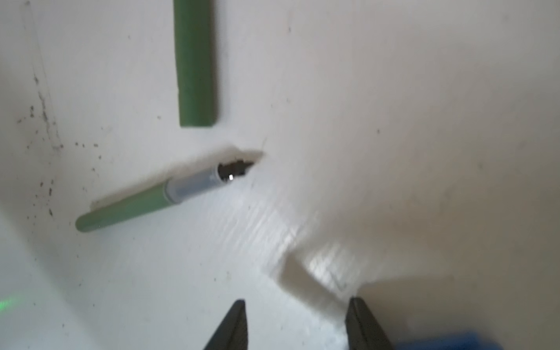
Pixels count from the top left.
1. Which of point (x=389, y=68) and point (x=149, y=181) is the camera farther from?
Point (x=149, y=181)
2. Which of point (x=2, y=99) and point (x=454, y=330) is the camera farther from?
Point (x=2, y=99)
3. Which of point (x=196, y=294) and point (x=16, y=269) is the camera farther from?
Point (x=16, y=269)
4. How far from the camera would you say point (x=181, y=186) is? I need it in millimeters.
114 mm
5. what is distance between point (x=454, y=330) and point (x=16, y=269)
I need it in millimeters.
294 mm
6. Give an estimate of the distance between point (x=181, y=186) and point (x=2, y=99). I need it in millimeters.
180 mm
